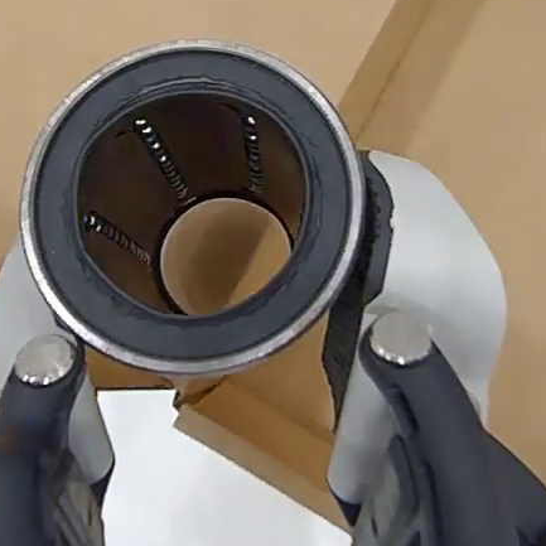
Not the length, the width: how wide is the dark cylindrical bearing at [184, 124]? Around 5.0cm
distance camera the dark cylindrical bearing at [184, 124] Around 10.5cm
